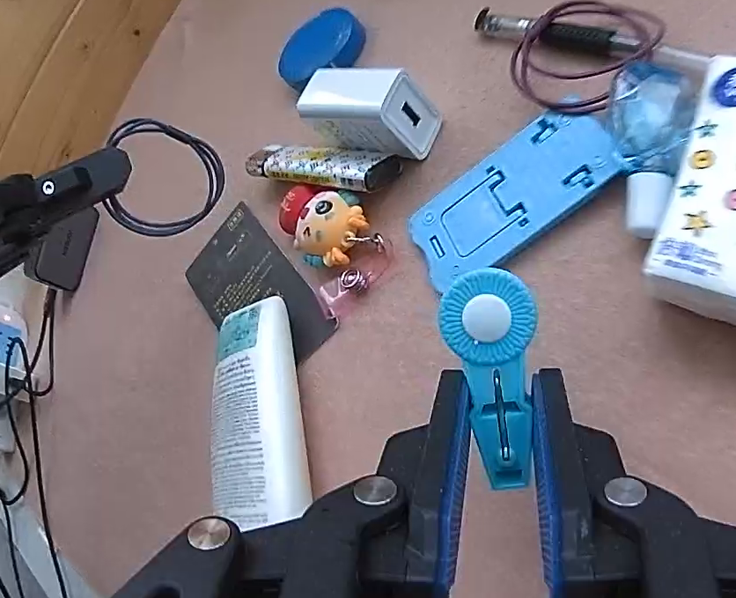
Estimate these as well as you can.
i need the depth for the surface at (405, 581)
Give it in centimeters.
6.9 centimeters
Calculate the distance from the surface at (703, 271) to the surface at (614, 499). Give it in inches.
2.7 inches
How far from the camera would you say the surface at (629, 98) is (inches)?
5.7 inches
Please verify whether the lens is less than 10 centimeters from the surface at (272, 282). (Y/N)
N
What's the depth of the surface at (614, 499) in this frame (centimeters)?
7.3 centimeters
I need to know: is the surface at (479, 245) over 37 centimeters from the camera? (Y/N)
N
